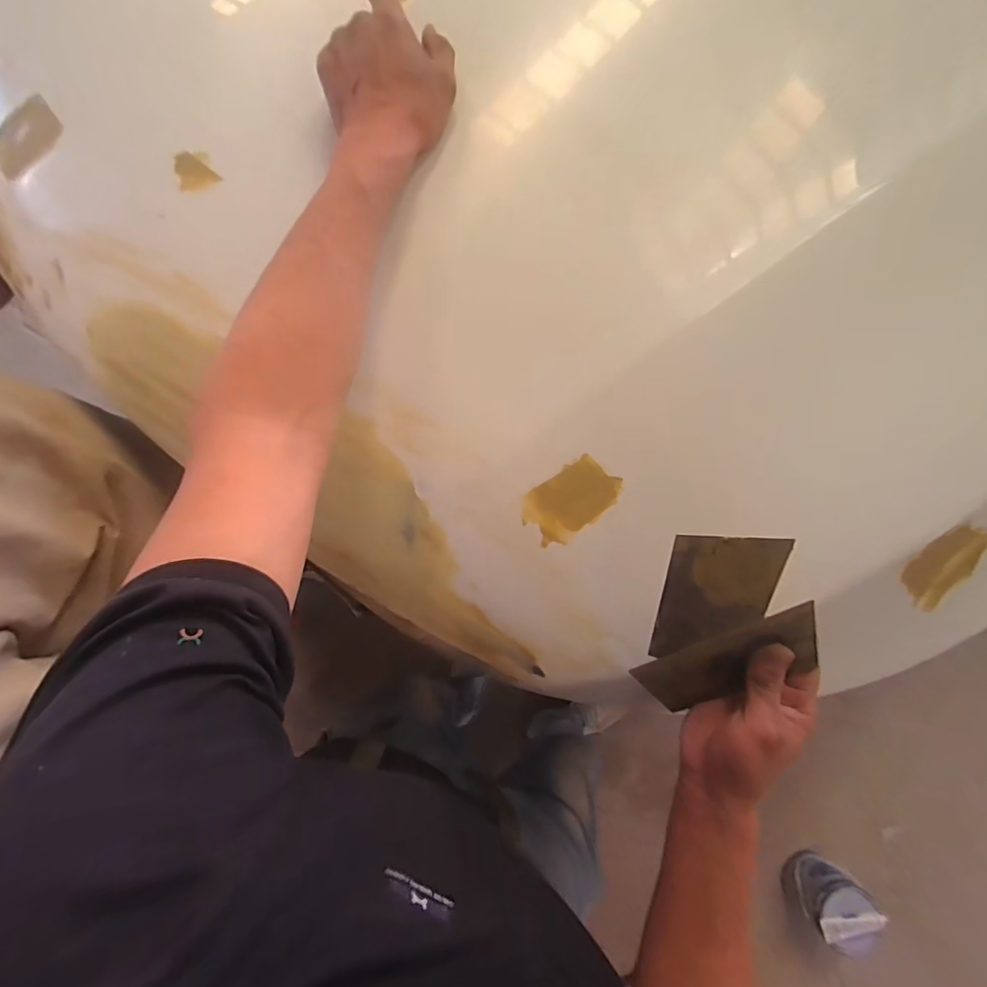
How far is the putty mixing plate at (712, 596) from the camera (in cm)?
35.2
